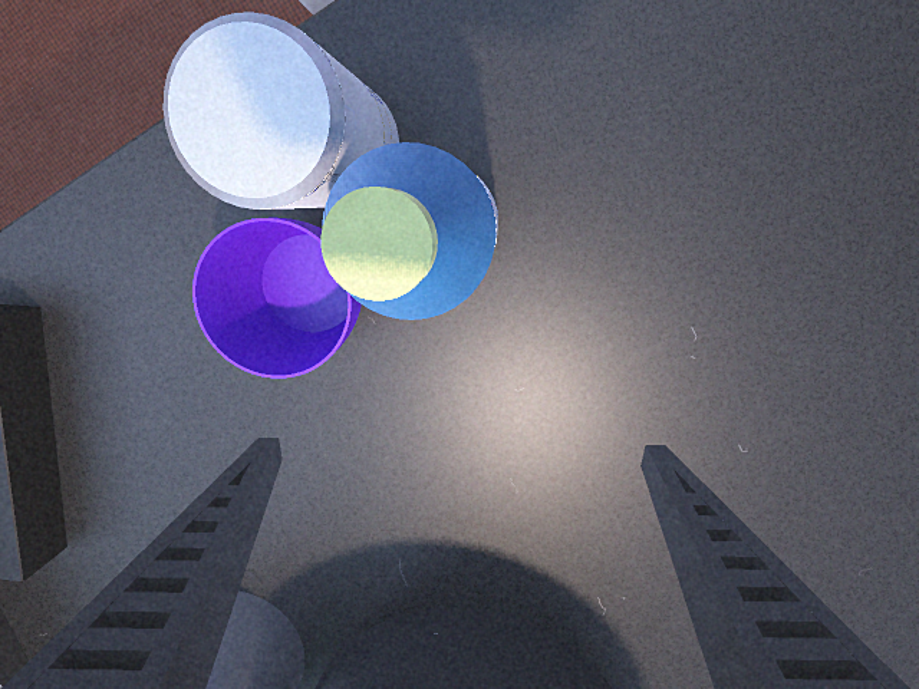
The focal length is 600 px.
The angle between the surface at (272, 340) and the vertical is 12 deg.
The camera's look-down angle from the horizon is 76 deg.
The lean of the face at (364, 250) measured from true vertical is 90 deg.
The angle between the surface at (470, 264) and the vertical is 27 deg.
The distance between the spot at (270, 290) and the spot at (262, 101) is 15.3 centimeters.
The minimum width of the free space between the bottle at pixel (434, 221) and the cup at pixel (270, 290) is 1.4 centimeters.
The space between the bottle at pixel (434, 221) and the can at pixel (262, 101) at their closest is 0.5 centimeters.
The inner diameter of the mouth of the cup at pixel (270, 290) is 7.5 centimeters.
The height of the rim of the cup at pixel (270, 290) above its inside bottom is 5.9 centimeters.
